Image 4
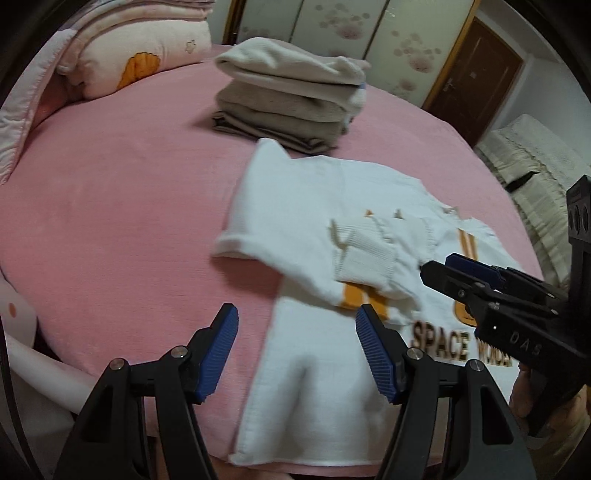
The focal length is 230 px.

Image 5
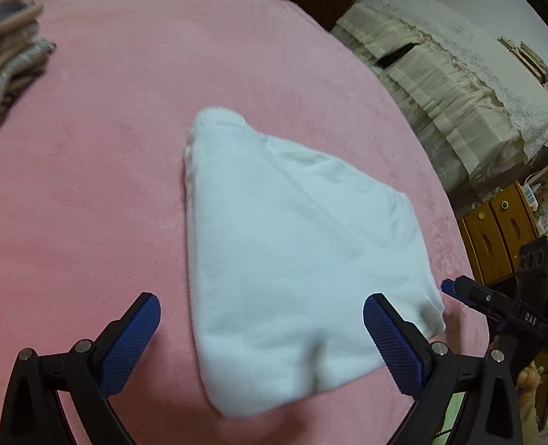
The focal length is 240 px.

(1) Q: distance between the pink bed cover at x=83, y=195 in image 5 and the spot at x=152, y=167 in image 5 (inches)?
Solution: 2.8
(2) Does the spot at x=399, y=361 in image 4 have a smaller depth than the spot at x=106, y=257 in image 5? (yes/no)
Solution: Yes.
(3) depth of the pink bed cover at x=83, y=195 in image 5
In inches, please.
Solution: 6.3
